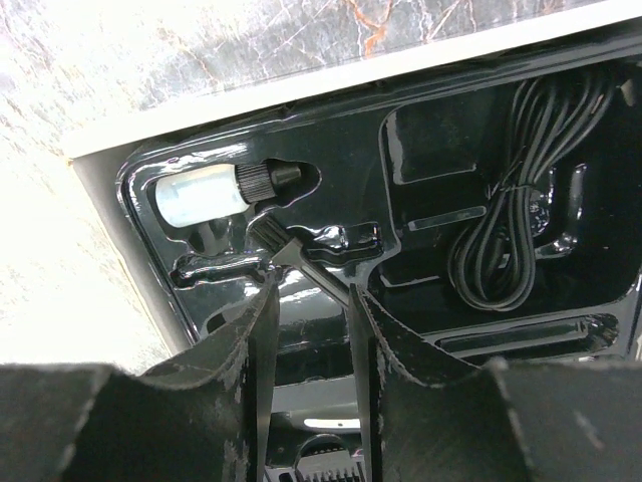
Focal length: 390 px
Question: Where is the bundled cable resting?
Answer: The bundled cable is in the right side of the black tray.

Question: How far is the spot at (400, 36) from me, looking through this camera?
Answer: Approx. 16.4 centimeters

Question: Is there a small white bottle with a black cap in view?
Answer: Yes, there is a small white bottle with a black cap.

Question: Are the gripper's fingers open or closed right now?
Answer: The gripper is open, with a gap between its two fingers.

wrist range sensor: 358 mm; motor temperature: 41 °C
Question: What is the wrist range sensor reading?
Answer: 358 mm

